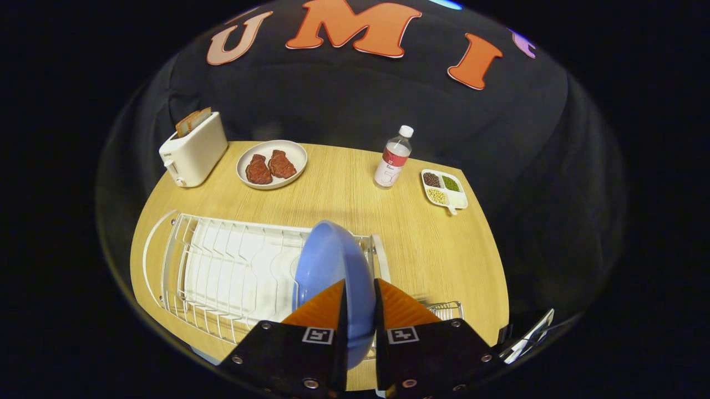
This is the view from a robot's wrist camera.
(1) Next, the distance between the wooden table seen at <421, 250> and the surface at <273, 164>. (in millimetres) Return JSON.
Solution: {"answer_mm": 435}
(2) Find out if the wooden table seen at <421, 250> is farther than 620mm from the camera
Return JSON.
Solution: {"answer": false}
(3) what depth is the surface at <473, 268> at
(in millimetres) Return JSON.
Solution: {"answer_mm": 368}
